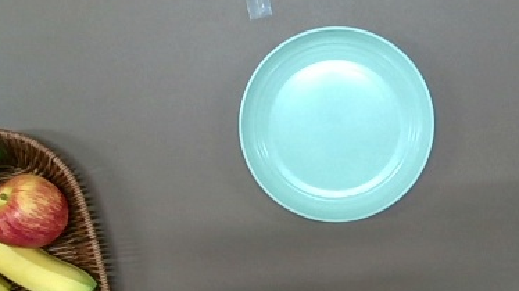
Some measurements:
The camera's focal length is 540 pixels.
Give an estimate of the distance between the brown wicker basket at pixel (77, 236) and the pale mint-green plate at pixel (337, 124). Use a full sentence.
The distance separating the brown wicker basket and the pale mint-green plate is roughly 30.8 cm.

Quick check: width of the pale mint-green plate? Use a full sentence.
The width of the pale mint-green plate is 19.8 cm.

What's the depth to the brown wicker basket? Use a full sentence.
The depth of the brown wicker basket is 58.5 cm.

